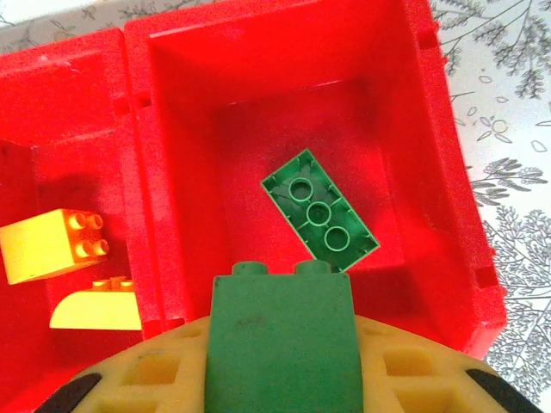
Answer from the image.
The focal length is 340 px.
1. Tell me whether the red tray at (244, 83) is left or right of the end effector.
A. right
B. left
B. left
2. How far would my fingertips travel in a straight line to get to the green brick at (284, 352)?
A. 0.6 inches
B. 1.3 inches
B. 1.3 inches
3. Let me know the depth of the red tray at (244, 83).
A. 4.6 inches
B. 7.2 inches
C. 11.5 inches
B. 7.2 inches
